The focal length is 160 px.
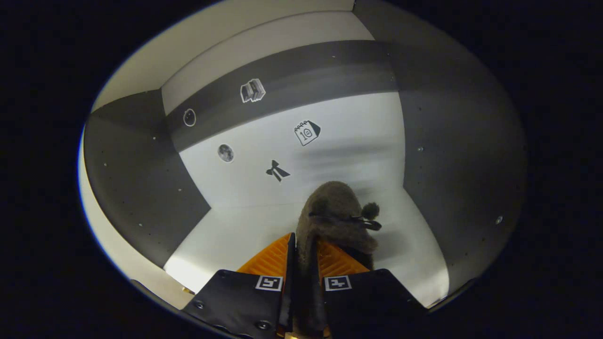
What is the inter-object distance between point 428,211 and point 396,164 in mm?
117

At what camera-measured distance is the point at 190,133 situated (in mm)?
266

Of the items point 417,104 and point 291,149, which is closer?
point 417,104

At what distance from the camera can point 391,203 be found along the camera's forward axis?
0.729ft

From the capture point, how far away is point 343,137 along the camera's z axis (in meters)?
0.231

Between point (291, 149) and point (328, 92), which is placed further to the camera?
point (291, 149)

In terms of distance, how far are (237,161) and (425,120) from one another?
1.064ft

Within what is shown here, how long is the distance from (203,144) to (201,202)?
19.3cm

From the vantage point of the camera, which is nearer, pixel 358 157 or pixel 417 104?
pixel 417 104

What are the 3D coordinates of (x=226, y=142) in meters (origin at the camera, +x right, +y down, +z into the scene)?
(-0.149, -0.069, 0.266)

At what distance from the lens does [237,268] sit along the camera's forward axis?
16.7 centimetres

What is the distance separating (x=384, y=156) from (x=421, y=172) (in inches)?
3.09

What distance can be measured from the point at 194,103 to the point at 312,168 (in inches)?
11.80

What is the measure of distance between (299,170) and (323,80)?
18.0 cm

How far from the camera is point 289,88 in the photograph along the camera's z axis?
0.204 m

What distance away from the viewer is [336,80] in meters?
0.186

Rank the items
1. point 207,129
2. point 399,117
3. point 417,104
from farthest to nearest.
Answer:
point 207,129 > point 399,117 > point 417,104

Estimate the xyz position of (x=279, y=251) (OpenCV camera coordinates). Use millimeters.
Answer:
(-18, 71, 104)

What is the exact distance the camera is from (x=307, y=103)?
0.697ft

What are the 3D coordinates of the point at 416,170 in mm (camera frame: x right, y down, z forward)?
(178, -4, 187)

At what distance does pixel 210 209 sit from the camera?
36.6 centimetres

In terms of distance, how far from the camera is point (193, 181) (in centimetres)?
33.7

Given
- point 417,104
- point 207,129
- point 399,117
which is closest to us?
point 417,104
